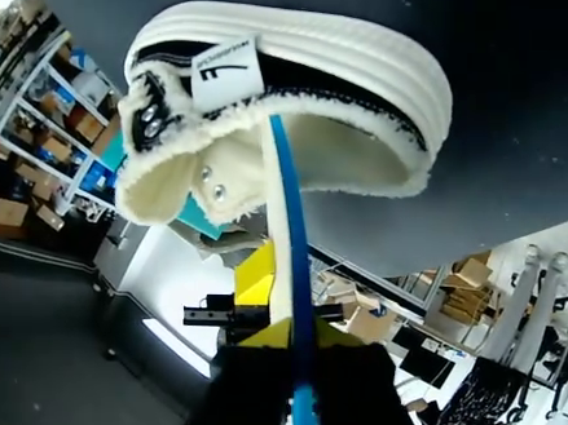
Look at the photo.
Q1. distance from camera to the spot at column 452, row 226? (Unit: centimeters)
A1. It's about 21.2 cm away.

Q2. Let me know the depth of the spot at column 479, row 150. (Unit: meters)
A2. The spot at column 479, row 150 sits about 0.119 m away.

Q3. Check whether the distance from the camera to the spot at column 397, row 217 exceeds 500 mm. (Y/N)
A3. N

